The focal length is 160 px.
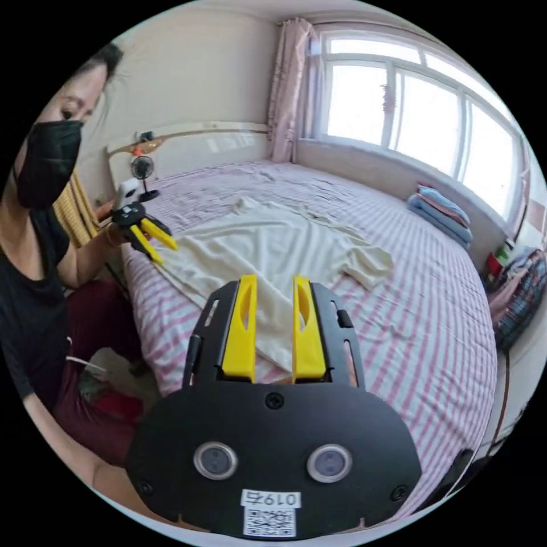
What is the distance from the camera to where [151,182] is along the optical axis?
1086mm

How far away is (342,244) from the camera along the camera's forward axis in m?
0.483

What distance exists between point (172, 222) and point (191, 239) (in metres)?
0.252

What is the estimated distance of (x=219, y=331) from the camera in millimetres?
74

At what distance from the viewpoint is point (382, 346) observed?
25.4 centimetres

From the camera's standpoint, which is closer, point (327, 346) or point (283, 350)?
point (327, 346)

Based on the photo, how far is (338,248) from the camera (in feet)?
1.530

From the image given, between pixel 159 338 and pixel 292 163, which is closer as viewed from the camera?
pixel 159 338

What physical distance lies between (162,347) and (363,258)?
0.522 m

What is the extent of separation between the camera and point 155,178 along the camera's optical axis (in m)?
1.103

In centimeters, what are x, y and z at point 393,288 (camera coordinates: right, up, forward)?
(32.6, -3.2, 36.8)

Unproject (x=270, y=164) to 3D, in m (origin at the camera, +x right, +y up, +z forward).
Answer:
(-0.060, 1.391, 1.701)

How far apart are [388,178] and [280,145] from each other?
4.592ft

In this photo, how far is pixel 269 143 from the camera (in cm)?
176.2

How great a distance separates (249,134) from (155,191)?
1.446m

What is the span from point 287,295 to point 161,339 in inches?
10.51

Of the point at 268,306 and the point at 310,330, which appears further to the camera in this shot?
the point at 268,306

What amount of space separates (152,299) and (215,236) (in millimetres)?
286

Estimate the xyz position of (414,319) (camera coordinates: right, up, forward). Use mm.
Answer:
(341, -105, 293)

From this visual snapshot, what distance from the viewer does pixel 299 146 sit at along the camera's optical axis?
5.677 feet

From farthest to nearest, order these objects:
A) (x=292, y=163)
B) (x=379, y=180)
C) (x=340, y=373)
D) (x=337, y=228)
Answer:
1. (x=292, y=163)
2. (x=379, y=180)
3. (x=337, y=228)
4. (x=340, y=373)

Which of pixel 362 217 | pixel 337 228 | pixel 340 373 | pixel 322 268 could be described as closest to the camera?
pixel 340 373

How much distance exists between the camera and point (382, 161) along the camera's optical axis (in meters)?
1.214
